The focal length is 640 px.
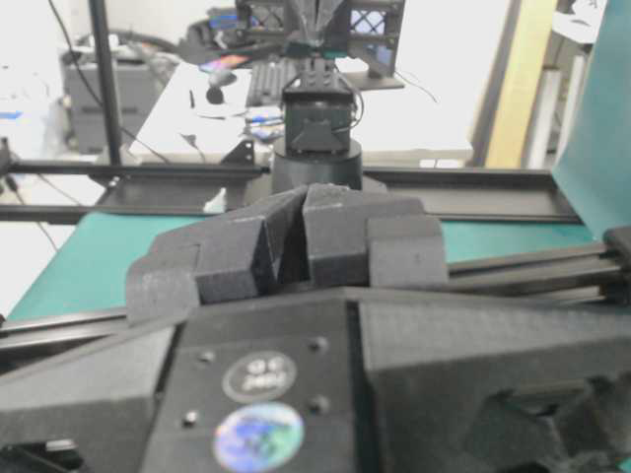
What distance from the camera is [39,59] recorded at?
2.132 metres

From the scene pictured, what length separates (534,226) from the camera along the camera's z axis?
79.5 centimetres

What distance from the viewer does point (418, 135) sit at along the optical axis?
1252 mm

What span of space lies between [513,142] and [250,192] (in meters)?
1.575

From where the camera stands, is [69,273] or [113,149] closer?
[69,273]

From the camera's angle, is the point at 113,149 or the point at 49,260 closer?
the point at 49,260

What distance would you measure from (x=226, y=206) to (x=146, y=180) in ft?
0.613

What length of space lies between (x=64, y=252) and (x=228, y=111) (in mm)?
541

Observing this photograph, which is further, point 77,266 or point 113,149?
point 113,149

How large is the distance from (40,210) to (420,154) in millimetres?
661

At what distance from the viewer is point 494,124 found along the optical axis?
88.44 inches

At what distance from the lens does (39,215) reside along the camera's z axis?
91.9cm

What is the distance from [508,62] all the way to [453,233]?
159.5cm

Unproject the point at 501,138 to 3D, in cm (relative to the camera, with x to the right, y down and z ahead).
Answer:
(66.3, -38.2, 225.5)

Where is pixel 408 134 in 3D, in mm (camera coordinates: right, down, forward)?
(189, -221, 1258)

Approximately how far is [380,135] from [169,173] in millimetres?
445

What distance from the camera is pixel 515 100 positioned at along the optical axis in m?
2.208

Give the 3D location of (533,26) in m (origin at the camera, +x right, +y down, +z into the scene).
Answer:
(0.735, -0.734, 2.134)

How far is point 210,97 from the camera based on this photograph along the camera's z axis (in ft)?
4.316

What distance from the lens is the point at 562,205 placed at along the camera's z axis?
83.2cm

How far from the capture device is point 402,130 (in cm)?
127.5
